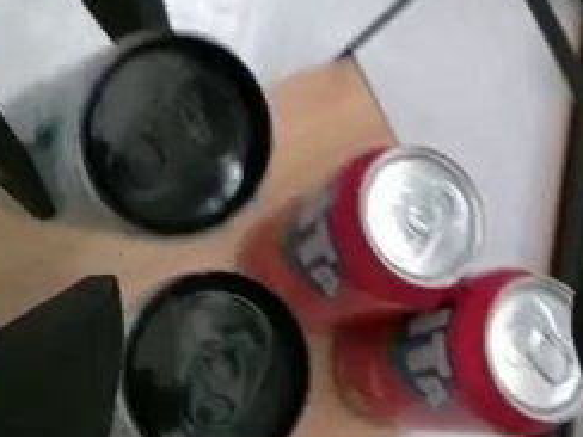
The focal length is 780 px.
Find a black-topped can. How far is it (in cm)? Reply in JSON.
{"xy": [142, 127], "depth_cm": 19.9}
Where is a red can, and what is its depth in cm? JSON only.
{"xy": [364, 251], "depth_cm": 28.2}
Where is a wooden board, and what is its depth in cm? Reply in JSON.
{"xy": [20, 259], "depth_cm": 34.9}
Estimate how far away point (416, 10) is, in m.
0.53
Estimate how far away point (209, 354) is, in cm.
21.4
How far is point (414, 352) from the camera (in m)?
0.32
